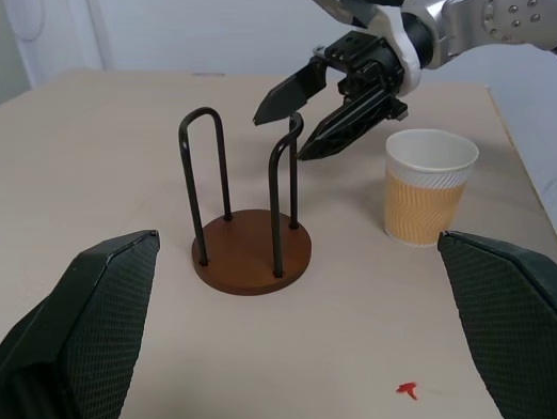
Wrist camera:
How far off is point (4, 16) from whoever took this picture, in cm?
About 83.7 centimeters
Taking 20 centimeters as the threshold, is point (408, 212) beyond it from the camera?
Yes
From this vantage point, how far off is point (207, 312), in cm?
About 31.0 centimeters
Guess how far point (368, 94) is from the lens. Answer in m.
About 0.310 meters
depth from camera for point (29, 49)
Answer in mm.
About 900 millimeters
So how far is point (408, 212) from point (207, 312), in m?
About 0.175 meters
